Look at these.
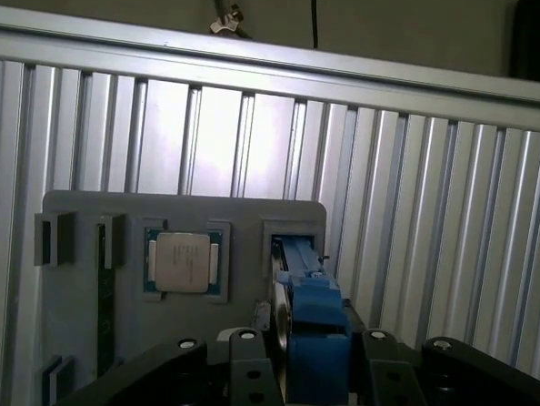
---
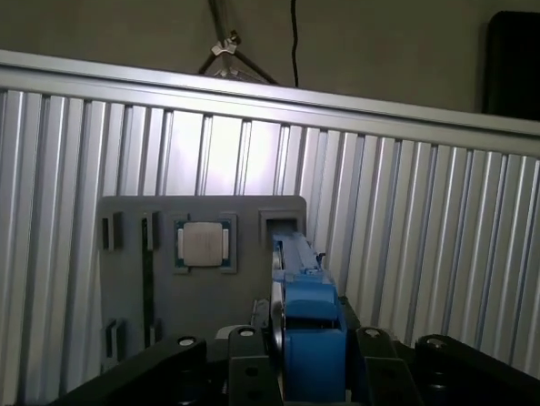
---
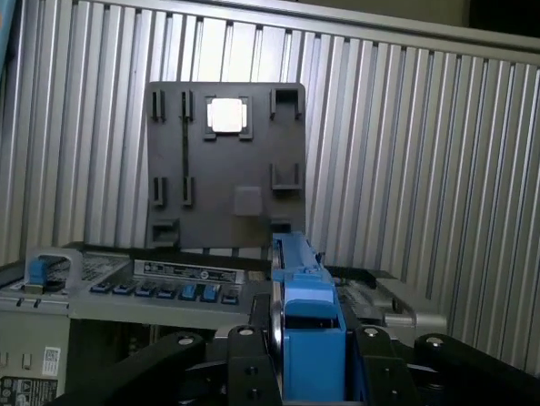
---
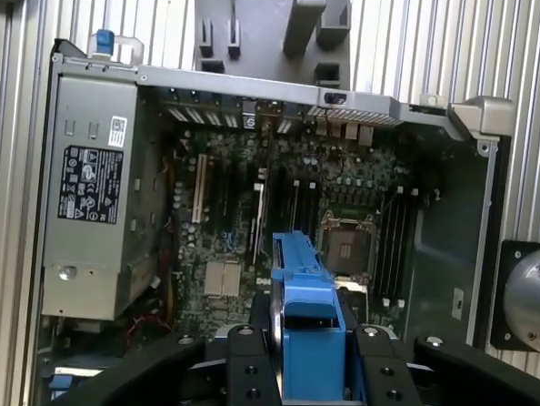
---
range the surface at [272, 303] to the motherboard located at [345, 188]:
0.346 m.
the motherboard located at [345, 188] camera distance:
0.468 m.
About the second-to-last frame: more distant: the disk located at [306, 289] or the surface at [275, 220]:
The surface at [275, 220].
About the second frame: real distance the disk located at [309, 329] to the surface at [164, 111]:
0.293 m.
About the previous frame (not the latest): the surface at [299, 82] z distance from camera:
0.482 m.
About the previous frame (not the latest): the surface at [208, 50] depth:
0.473 m.
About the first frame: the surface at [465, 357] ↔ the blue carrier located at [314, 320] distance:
0.045 m.
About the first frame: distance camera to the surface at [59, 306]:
0.259 m.
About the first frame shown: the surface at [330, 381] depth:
0.117 m.
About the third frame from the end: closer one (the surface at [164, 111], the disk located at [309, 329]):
The disk located at [309, 329].
